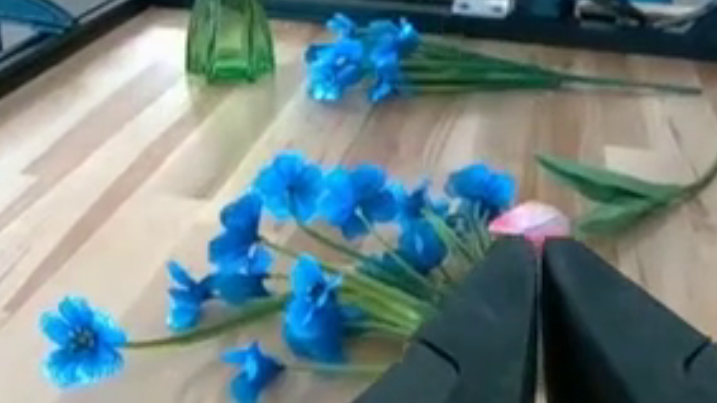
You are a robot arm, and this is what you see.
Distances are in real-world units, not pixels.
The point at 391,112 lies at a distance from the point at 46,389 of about thirty-one centimetres.
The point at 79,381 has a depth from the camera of thirty-one centimetres.
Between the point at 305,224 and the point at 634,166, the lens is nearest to the point at 305,224.
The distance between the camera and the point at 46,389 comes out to thirty-four centimetres.
